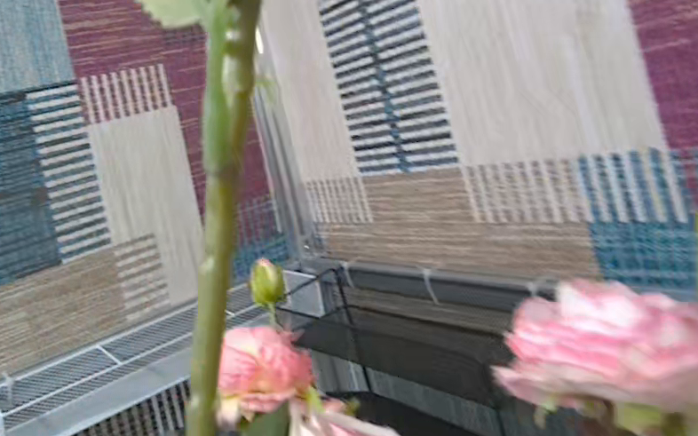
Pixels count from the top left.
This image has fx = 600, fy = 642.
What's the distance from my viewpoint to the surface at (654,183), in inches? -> around 23.6 in
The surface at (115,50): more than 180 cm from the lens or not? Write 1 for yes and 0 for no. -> 0
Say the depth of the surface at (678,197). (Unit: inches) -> around 23.4 in
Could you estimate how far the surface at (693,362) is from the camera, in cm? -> around 20.9 cm
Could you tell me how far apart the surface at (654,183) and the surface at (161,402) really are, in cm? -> around 61.3 cm
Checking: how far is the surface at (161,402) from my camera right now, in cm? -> around 81.4 cm
